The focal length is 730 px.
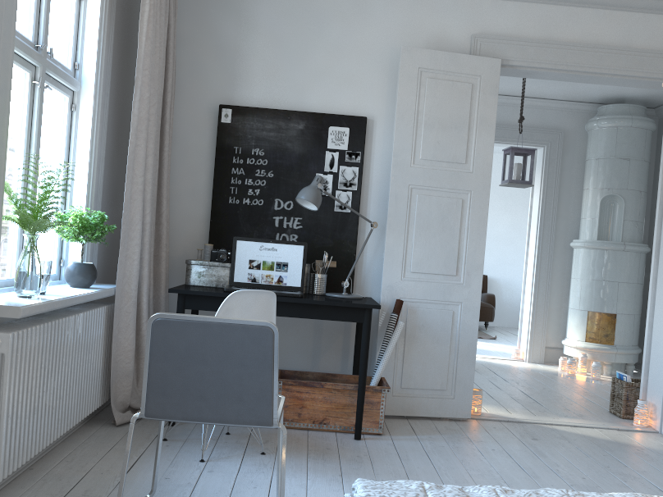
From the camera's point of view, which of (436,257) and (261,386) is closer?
(261,386)

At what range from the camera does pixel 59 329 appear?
3.12 meters

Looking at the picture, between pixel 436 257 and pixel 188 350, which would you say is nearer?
pixel 188 350

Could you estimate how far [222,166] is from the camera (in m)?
4.66

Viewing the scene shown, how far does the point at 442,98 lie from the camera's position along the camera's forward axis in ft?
15.2

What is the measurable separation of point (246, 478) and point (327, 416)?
1005 millimetres

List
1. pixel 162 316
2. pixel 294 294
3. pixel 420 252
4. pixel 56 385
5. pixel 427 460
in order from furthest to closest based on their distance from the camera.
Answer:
1. pixel 420 252
2. pixel 294 294
3. pixel 427 460
4. pixel 56 385
5. pixel 162 316

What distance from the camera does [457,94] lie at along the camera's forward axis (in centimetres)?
464

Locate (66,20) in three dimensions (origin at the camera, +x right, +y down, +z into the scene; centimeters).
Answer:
(-133, -114, 367)

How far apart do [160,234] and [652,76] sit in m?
3.31

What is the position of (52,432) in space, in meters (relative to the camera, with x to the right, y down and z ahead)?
(-1.21, 0.80, 3.12)

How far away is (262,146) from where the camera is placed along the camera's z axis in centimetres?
467

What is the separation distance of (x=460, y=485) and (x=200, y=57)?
3.06 metres

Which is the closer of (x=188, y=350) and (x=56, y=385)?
(x=188, y=350)

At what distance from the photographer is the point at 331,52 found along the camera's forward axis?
4740 millimetres

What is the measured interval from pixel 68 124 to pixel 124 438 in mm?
1632

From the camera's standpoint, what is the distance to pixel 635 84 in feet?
16.1

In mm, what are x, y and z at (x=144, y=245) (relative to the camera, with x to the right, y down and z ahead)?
(-1024, -15, 3988)

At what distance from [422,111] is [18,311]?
286 cm

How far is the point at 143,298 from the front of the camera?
4000 millimetres

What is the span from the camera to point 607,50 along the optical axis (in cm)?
475

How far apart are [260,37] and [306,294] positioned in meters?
1.70

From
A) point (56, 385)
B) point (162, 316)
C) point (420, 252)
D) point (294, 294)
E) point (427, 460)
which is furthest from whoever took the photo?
point (420, 252)
